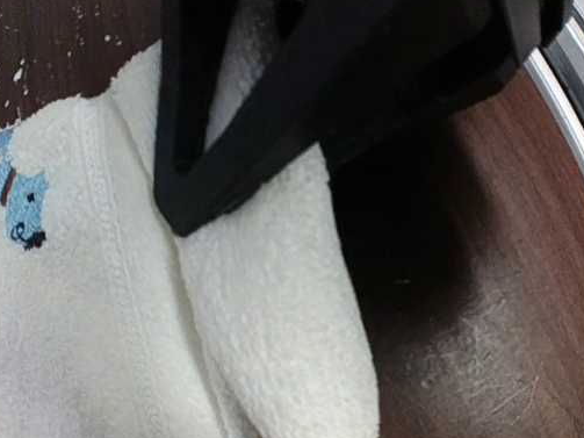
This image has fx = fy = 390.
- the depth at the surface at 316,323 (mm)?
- Around 67 mm.
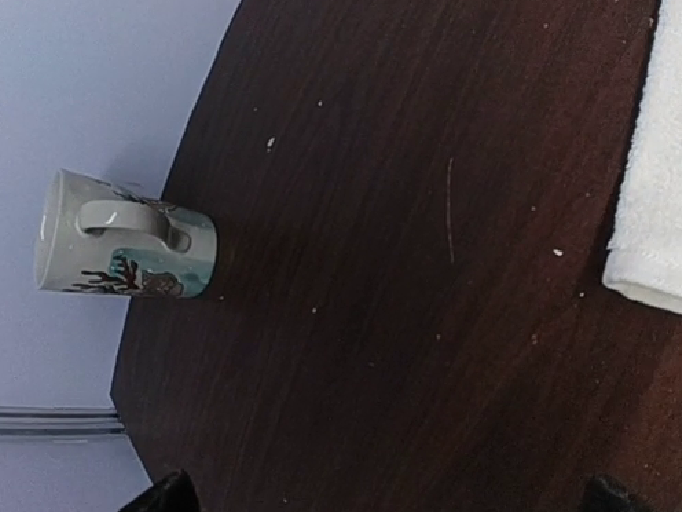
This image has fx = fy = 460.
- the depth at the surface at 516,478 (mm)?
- Around 179 mm.
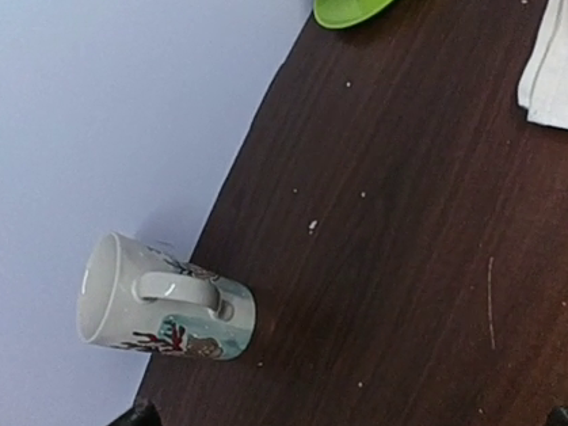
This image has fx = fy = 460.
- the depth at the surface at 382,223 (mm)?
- Around 328 mm.
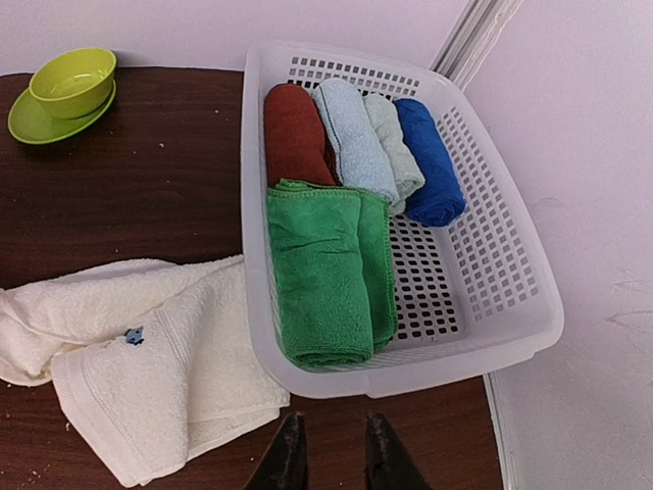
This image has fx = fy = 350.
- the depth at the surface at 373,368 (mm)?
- Around 194 mm.
